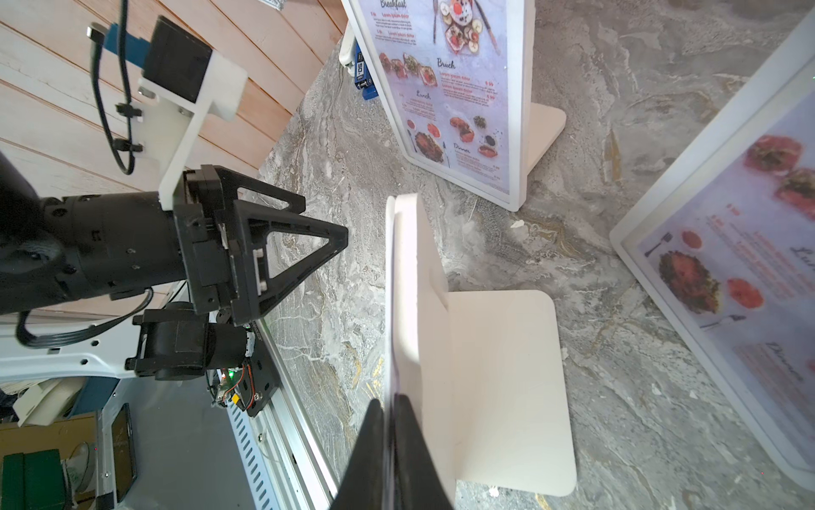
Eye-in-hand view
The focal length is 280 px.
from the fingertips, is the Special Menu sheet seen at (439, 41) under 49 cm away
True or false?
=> True.
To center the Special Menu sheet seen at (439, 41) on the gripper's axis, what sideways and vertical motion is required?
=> Right: 3.3 cm, up: 12.2 cm.
